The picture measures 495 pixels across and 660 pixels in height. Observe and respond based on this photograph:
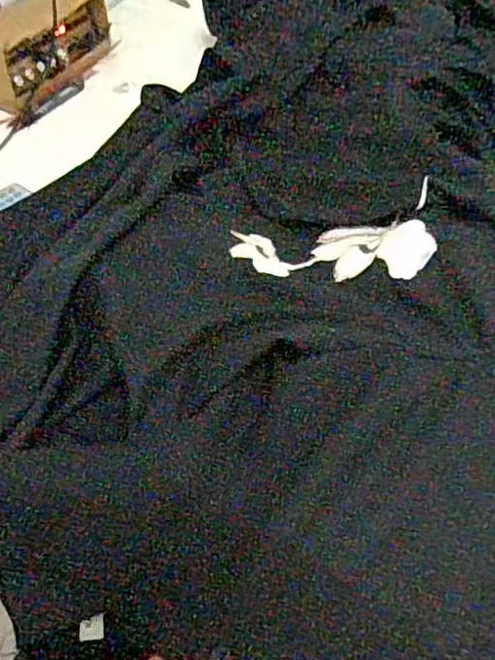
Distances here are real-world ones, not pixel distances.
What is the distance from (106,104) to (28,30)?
11.0 centimetres

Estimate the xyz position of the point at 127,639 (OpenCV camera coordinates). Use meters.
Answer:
(-0.073, 0.188, 0.337)

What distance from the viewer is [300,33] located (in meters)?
0.667

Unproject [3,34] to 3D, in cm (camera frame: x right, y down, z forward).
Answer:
(-27.0, -32.3, 66.4)

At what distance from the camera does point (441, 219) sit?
445 millimetres

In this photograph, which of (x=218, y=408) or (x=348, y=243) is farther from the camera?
(x=348, y=243)

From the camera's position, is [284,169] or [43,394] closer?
[43,394]

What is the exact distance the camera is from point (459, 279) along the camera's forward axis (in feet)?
1.393

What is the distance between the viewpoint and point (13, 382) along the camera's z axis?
1.313 feet

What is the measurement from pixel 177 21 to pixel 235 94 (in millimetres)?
294

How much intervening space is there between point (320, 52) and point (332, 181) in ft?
0.691

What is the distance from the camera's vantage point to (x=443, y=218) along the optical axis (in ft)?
1.460

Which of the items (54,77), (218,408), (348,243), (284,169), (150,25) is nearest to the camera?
(218,408)

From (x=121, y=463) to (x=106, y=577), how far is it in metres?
0.075

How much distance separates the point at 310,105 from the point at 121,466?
38.7cm

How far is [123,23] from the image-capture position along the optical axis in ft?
2.641

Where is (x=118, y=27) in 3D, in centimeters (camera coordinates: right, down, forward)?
(-16.9, -38.9, 79.2)

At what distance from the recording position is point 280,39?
2.180 ft

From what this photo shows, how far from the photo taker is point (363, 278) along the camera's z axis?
434mm

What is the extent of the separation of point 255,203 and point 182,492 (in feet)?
0.800

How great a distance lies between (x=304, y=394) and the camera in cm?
41.2

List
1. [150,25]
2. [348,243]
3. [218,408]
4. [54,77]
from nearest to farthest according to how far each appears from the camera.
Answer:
[218,408], [348,243], [54,77], [150,25]

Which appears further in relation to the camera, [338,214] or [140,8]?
[140,8]
